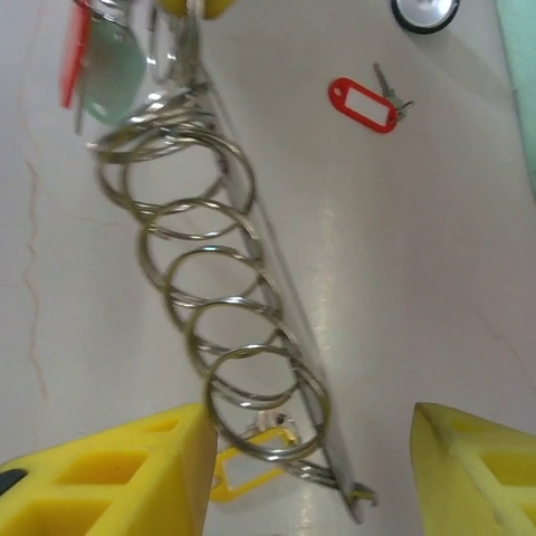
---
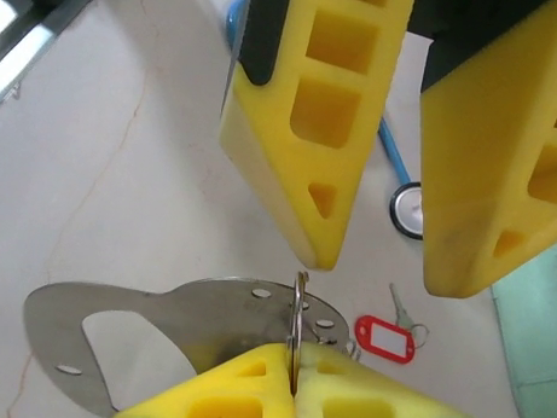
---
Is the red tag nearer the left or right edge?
right
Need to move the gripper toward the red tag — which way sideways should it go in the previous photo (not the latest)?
left
